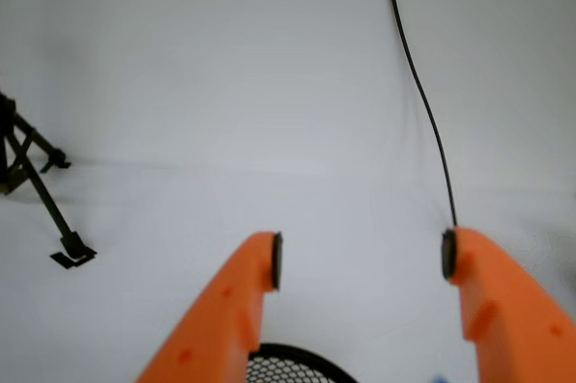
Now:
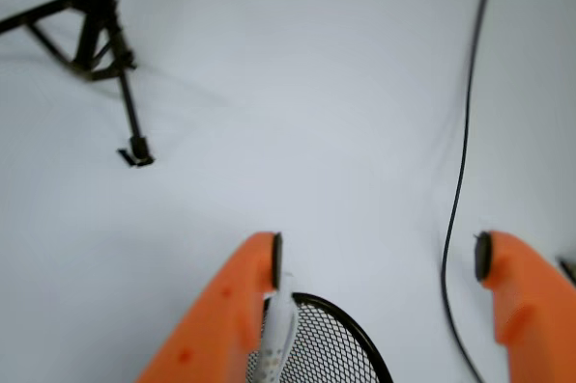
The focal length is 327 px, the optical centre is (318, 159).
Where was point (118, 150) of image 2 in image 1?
[51, 256]
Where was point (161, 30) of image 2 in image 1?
[78, 119]
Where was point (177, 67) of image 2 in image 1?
[108, 149]
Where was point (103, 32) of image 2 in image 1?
[6, 140]
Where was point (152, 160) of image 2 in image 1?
[92, 254]
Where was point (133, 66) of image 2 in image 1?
[66, 164]
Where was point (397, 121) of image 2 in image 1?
[353, 120]
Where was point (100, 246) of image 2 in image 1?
[43, 366]
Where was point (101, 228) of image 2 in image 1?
[41, 345]
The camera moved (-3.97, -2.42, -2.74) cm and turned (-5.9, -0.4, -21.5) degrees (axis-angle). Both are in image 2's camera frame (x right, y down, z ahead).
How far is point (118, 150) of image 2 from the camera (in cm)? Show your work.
Same point in image 1: (51, 256)
Lens distortion: small
With the camera's turn undone = (51, 256) rotated by (5.9, 0.4, 21.5) degrees = (47, 119)
Shift in x = 47 - 118 = -71 px
Pixels from centre = 47 - 318 = -271 px
Depth = (focal length * move right - pixels from centre * move ahead) / shift = (327 * (-3.97) - (-271) * (-2.74)) / (-71) = (-1298.19 - 742.54) / (-71) = -2040.73 / (-71) = 28.7 cm
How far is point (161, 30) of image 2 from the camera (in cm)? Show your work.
Same point in image 1: (78, 119)
Lens distortion: small
With the camera's turn undone = (78, 119) rotated by (5.9, 0.4, 21.5) degrees = (112, -3)
Shift in x = 112 - 161 = -49 px
Pixels from centre = 112 - 318 = -206 px
Depth = (focal length * move right - pixels from centre * move ahead) / shift = (327 * (-3.97) - (-206) * (-2.74)) / (-49) = (-1298.19 - 564.44) / (-49) = -1862.63 / (-49) = 38.0 cm
